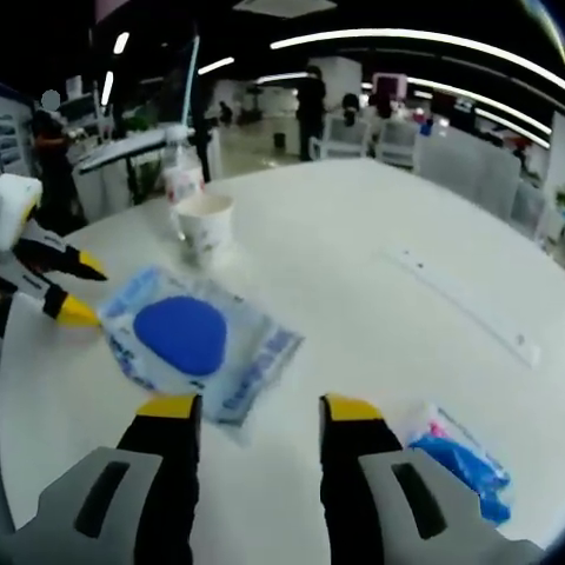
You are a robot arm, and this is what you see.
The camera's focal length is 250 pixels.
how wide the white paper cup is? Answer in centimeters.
6.0 cm
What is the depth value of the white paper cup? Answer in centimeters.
26.9 cm
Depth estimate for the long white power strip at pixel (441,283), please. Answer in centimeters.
27.8 cm
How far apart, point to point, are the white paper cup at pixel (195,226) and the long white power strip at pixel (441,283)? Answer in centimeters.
33.2 cm
